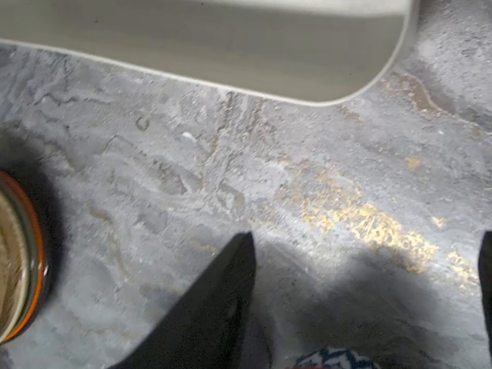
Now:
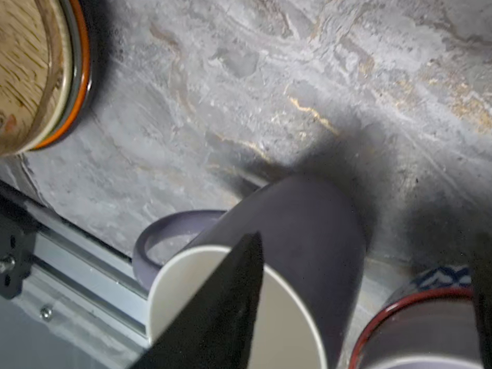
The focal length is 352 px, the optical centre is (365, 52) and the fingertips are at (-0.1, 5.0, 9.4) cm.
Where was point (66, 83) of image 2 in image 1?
[25, 276]
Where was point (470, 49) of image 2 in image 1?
[303, 170]
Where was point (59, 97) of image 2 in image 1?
[21, 288]
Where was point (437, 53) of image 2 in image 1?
[283, 179]
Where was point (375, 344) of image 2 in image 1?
out of view
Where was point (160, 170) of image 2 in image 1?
[110, 330]
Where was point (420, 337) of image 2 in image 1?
out of view
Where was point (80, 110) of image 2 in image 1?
[41, 294]
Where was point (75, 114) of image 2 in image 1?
[37, 299]
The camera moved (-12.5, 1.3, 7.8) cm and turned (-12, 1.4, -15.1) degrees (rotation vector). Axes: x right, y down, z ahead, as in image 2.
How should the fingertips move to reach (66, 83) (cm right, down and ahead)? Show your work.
Same point in image 1: (25, 276)
Lens distortion: small
Corrected for the turn = (25, 276) rotated by (12, -1.4, 15.1) degrees = (0, 100)
Shift in x = 0 - 66 = -66 px
Pixels from centre = 0 - 365 = -365 px
Depth = (focal length · move right - pixels from centre · move ahead) / shift = (352 · (-12.5) - (-365) · 7.8) / (-66) = (-4400 - (-2847)) / (-66) = -1553 / (-66) = 23.5 cm
Right of the camera ≈ -20.1 cm
Down from the camera ≈ 2.0 cm
From the fingertips = (right, down, depth) - fingertips = (-20.1, 2.0, 23.5) - (-0.1, 5.0, 9.4) = (-20.0, -3.0, 14.1) cm
Would the fingertips close on that exact spot? no
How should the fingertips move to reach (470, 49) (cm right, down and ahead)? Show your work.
Same point in image 1: (303, 170)
Lens distortion: small
Corrected for the turn = (303, 170) rotated by (12, -1.4, 15.1) degrees = (279, 73)
Shift in x = 279 - 470 = -191 px
Pixels from centre = 279 - 365 = -86 px
Depth = (focal length · move right - pixels from centre · move ahead) / shift = (352 · (-12.5) - (-86) · 7.8) / (-191) = (-4400 - (-670.8)) / (-191) = -3729.2 / (-191) = 19.5 cm
Right of the camera = (x - centre x) · depth / focal length = (470 - 365) · 19.5 / 352 = 5.8 cm
Down from the camera = (y - centre y) · depth / focal length = (49 - 52) · 19.5 / 352 = -0.2 cm
From the fingertips = (right, down, depth) - fingertips = (5.8, -0.2, 19.5) - (-0.1, 5.0, 9.4) = (5.9, -5.2, 10.1) cm
Would the fingertips close on that exact spot? no
